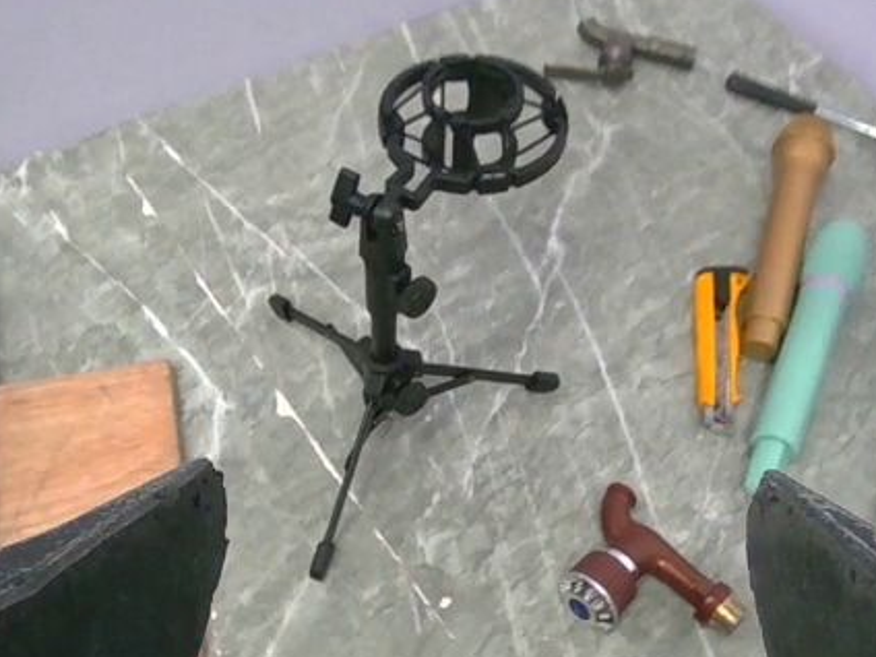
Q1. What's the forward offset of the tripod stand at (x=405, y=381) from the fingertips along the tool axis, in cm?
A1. It's 24.4 cm.

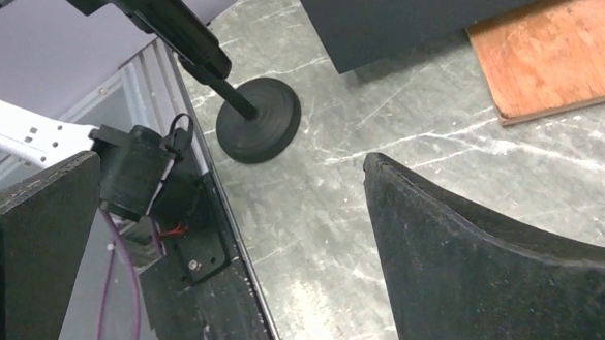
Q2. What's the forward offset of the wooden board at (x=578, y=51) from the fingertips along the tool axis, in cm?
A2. It's 20.3 cm.

